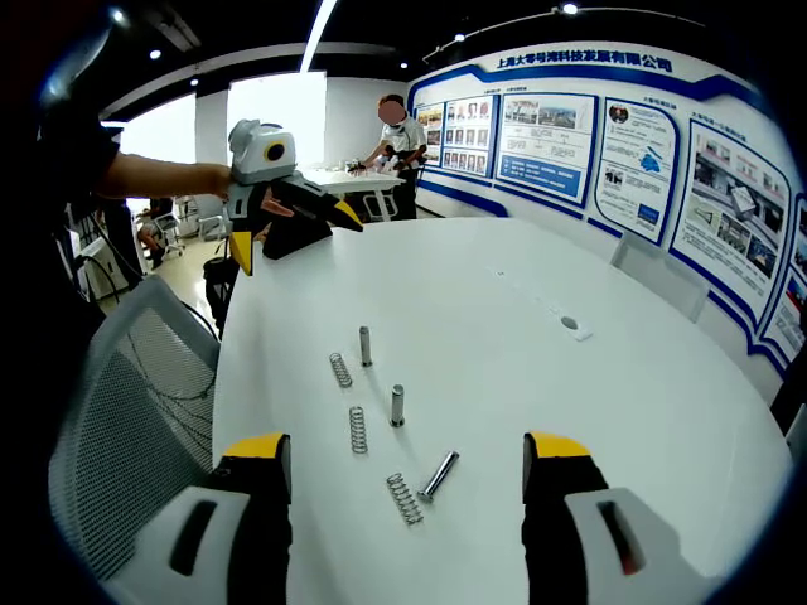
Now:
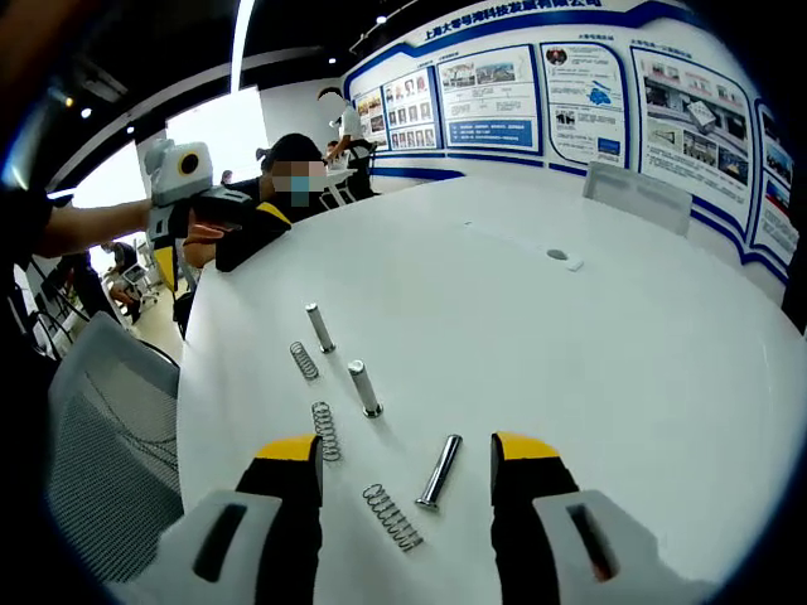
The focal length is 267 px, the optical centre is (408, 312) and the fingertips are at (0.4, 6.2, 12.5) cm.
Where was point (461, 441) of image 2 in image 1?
[457, 457]
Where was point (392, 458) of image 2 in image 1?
[406, 459]
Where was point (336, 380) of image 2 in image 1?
[369, 391]
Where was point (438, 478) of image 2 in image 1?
[436, 479]
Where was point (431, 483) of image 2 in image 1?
[430, 482]
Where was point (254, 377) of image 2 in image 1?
[295, 372]
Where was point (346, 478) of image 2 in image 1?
[368, 467]
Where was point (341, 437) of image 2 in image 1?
[368, 437]
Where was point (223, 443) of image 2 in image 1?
[260, 422]
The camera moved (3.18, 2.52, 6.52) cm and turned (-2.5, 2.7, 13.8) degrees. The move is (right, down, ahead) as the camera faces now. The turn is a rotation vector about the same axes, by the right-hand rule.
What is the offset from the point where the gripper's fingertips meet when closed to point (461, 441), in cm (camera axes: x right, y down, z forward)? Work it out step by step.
Match in image 1: (457, 457)
Lens distortion: too large to triangulate
Depth ≈ 17.8 cm
Right of the camera ≈ 3.9 cm
Down from the camera ≈ 9.5 cm
From the fingertips = (right, down, depth) - fingertips = (3.9, 9.5, 17.8) - (0.4, 6.2, 12.5) = (3.5, 3.3, 5.3) cm
Would closing now pinch that exact spot? no
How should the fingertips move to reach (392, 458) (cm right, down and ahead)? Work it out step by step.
Match in image 1: (406, 459)
Lens distortion: too large to triangulate
Depth ≈ 17.6 cm
Right of the camera ≈ -1.1 cm
Down from the camera ≈ 10.8 cm
From the fingertips = (right, down, depth) - fingertips = (-1.1, 10.8, 17.6) - (0.4, 6.2, 12.5) = (-1.5, 4.6, 5.1) cm
Would closing now pinch that exact spot? no
